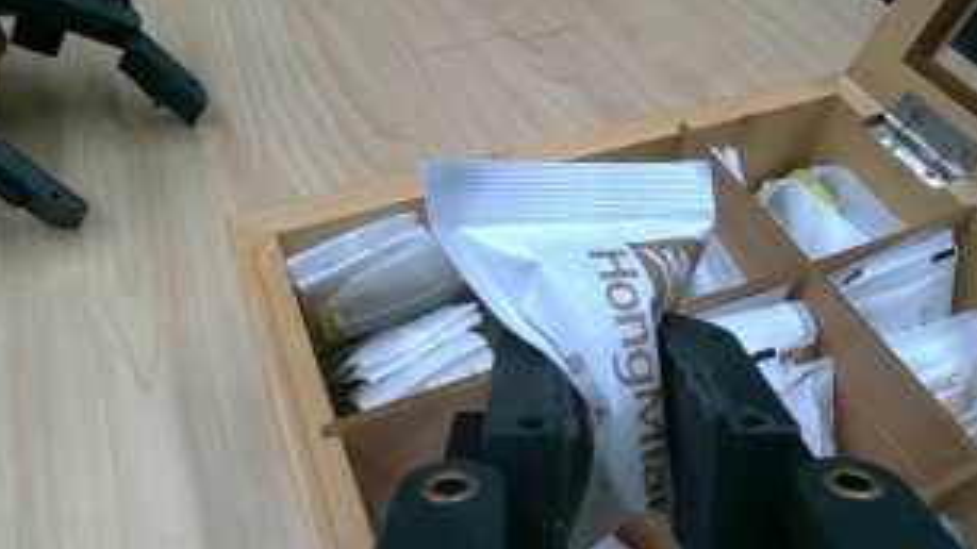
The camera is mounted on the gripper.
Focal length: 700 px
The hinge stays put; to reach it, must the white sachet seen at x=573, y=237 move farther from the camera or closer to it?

farther

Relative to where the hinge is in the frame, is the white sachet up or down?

down

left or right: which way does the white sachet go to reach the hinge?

right

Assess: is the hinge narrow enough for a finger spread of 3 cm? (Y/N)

Y

